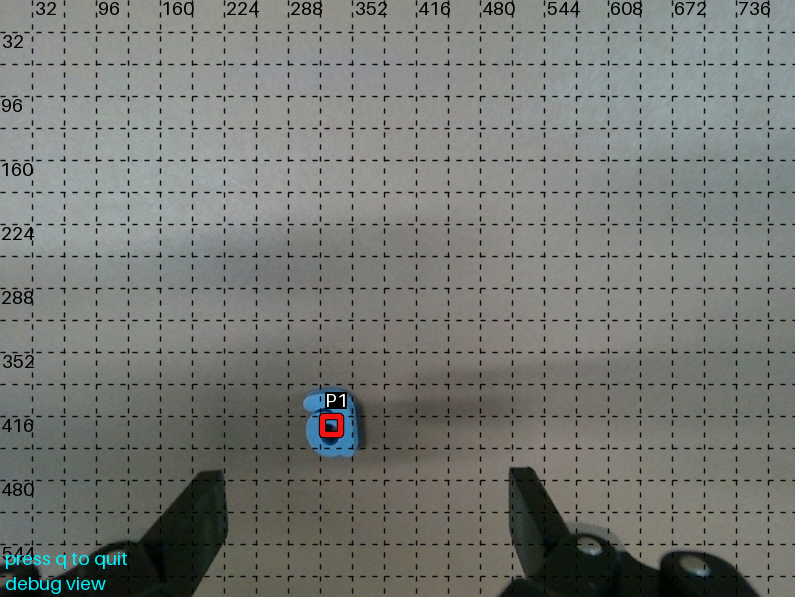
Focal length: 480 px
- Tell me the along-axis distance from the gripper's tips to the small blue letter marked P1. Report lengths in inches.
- approximately 2.9 inches
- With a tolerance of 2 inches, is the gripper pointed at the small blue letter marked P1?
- yep
